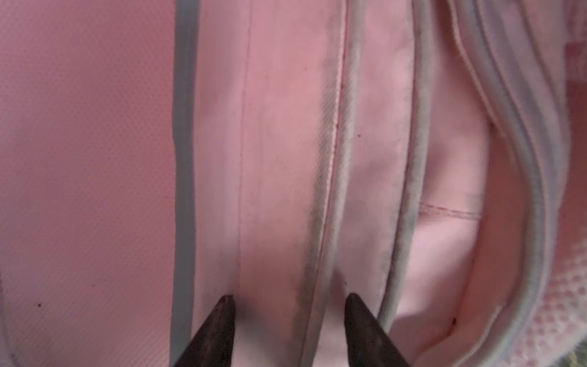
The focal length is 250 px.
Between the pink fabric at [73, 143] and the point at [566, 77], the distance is 6.7 inches.
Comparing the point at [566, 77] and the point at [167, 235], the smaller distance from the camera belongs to the point at [566, 77].
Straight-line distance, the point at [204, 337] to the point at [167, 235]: 1.7 inches.
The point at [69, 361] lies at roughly 4.5 inches from the camera.
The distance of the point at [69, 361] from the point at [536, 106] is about 7.9 inches.
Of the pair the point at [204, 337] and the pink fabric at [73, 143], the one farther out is the pink fabric at [73, 143].
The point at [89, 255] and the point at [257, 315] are 2.9 inches apart.
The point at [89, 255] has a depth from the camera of 4.2 inches.
